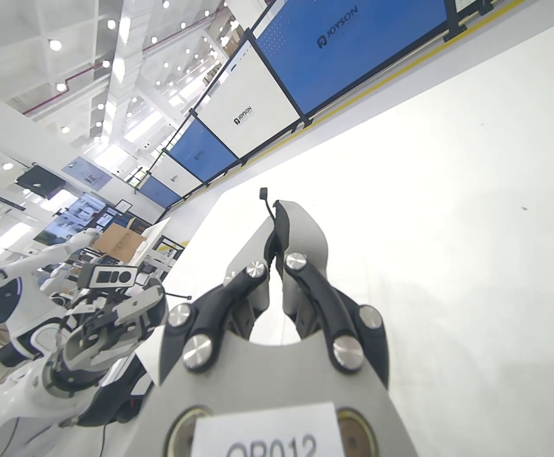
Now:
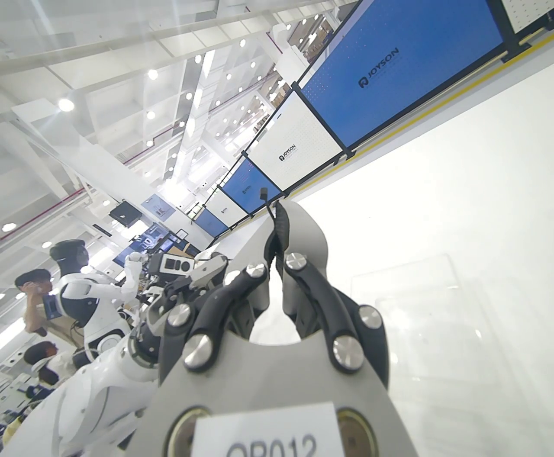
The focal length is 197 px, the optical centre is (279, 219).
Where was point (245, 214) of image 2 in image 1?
[199, 182]
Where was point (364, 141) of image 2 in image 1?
[321, 109]
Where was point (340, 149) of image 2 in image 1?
[297, 116]
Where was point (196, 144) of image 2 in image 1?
[130, 93]
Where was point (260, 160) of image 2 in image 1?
[212, 122]
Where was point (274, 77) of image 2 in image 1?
[225, 15]
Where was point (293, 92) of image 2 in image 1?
[247, 42]
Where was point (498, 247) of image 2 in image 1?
[410, 244]
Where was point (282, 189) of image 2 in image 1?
[239, 157]
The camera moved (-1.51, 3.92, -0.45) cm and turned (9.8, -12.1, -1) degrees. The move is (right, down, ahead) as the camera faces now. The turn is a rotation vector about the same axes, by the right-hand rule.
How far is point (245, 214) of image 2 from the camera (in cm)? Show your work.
Same point in image 1: (199, 182)
Lens distortion: small
Corrected for the turn = (199, 182) rotated by (-9.8, 12.1, 1) degrees = (246, 216)
Parallax in y = 216 − 214 = 2 px, too small to triangulate
Depth by eye ≈ 391.5 cm
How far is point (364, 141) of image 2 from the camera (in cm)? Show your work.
Same point in image 1: (321, 109)
Lens distortion: small
Corrected for the turn = (321, 109) rotated by (-9.8, 12.1, 1) degrees = (364, 145)
Parallax in y = 145 − 141 = 4 px, too small to triangulate
Depth by eye ≈ 229.1 cm
